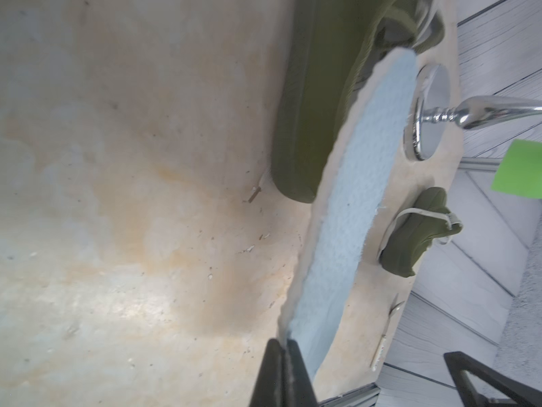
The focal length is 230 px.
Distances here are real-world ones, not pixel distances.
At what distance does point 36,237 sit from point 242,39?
0.545 feet

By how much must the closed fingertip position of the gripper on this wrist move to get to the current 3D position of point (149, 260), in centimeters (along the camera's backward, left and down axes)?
(-5.8, 8.2, -1.8)

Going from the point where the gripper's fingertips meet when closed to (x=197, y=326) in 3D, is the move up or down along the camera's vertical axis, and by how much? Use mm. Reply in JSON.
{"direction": "down", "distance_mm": 44}

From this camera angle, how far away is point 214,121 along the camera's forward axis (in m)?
0.163

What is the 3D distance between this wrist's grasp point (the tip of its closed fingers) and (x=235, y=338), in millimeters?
153

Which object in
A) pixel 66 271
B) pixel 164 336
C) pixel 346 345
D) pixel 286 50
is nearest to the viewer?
pixel 66 271

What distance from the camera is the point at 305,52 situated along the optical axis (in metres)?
0.170

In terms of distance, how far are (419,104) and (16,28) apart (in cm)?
44.4

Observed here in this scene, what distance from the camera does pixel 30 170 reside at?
0.107 meters

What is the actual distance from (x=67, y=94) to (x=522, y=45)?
706mm

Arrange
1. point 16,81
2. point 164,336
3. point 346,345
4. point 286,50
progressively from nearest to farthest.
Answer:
point 16,81 → point 164,336 → point 286,50 → point 346,345

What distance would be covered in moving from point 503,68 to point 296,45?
0.576m

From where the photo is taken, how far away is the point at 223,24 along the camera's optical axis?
15.5 centimetres

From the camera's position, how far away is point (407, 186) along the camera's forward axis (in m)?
0.470

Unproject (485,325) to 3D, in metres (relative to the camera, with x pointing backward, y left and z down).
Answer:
(-0.635, -0.618, 0.326)

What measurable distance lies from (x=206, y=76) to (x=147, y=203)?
8.6cm

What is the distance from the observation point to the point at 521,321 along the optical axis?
0.678 m

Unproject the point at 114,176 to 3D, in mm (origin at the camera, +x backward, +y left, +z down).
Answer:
(-129, 88, -14)

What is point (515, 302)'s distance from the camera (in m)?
0.677

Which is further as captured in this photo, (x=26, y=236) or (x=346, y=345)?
(x=346, y=345)

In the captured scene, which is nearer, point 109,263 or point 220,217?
point 109,263

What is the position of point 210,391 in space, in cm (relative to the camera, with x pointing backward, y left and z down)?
(-21.4, 5.9, 17.0)

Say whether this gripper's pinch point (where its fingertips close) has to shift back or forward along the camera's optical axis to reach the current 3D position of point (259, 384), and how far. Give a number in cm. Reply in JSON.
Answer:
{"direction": "back", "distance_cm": 2.8}

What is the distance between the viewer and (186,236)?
0.545 feet

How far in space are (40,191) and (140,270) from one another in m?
0.066

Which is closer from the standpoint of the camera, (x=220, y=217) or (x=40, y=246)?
(x=40, y=246)

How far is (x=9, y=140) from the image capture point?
101 millimetres
